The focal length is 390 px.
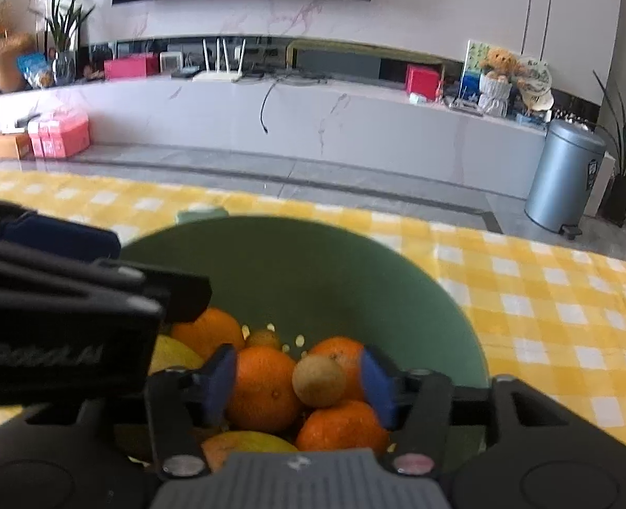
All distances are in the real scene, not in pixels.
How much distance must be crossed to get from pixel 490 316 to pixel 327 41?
158.3 cm

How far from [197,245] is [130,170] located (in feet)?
4.641

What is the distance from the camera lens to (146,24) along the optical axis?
1.539 meters

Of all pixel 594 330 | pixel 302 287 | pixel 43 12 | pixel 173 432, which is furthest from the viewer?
pixel 43 12

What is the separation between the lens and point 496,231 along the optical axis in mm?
1256

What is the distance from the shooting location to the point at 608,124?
1.428 meters

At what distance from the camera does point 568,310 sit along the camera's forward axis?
30.4 centimetres

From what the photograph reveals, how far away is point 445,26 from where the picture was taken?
139.7 cm

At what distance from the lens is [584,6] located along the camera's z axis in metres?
1.174

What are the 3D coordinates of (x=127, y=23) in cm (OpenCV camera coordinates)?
(-91.0, -115.7, 154.0)

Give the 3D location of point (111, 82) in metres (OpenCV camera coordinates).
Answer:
(-0.927, -0.804, 1.511)

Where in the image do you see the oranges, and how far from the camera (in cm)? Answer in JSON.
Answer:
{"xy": [264, 388], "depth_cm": 17.9}

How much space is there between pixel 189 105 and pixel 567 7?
175.6 cm

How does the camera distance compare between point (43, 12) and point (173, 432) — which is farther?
point (43, 12)

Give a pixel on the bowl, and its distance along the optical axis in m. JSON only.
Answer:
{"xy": [332, 274], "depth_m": 0.229}

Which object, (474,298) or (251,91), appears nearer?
(474,298)

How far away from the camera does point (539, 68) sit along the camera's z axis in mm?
1371

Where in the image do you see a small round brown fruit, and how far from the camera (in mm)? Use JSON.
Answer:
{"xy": [320, 382], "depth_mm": 173}

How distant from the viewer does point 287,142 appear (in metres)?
1.544

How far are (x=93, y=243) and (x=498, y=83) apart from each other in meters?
1.666
